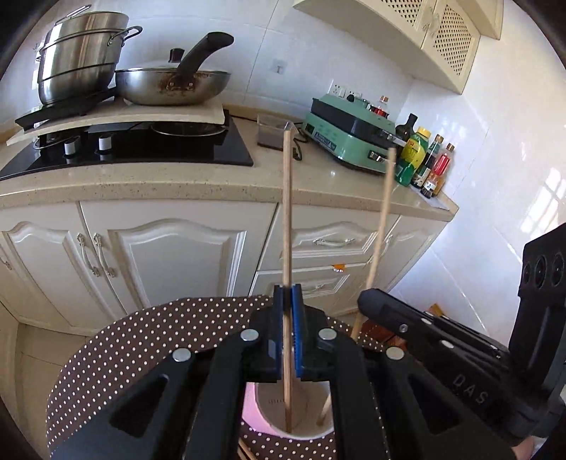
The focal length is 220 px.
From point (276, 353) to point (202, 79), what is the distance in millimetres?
487

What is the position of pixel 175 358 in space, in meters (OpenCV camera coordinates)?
(-0.038, 0.042, 0.060)

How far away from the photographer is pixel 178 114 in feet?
1.13

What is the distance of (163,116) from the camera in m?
0.33

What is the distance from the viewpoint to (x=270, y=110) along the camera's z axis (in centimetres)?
78.8

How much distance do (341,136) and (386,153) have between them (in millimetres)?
145

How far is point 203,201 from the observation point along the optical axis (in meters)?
0.36

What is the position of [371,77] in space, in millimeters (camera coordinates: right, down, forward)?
(408, -754, 764)

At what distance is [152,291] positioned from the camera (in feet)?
1.61

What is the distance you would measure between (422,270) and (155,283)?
106.7cm

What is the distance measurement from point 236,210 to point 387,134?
442mm

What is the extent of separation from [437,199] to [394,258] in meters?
0.35

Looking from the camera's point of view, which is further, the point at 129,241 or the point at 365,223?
the point at 365,223

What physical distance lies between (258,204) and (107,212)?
11.59 inches

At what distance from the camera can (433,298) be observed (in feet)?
2.67

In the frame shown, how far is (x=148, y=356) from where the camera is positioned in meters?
0.19

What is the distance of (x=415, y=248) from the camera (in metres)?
0.81

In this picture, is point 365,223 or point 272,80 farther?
point 272,80

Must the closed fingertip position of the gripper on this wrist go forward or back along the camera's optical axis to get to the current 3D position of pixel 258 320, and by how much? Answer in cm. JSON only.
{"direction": "back", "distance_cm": 4.2}

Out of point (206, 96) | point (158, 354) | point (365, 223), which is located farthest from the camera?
point (365, 223)

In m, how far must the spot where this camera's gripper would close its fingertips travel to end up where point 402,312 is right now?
0.07

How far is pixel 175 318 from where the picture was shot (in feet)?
0.78

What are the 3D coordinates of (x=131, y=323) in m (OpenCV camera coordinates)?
(-0.192, 0.109, 0.208)

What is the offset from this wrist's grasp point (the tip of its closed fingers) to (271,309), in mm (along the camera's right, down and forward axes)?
(-6, -2, -34)

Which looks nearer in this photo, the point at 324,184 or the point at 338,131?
the point at 324,184

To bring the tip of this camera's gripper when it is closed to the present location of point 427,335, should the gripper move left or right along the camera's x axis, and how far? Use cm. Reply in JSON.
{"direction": "right", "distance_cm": 7.3}

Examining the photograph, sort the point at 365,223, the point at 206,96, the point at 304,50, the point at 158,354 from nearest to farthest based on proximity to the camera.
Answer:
the point at 158,354 < the point at 206,96 < the point at 365,223 < the point at 304,50
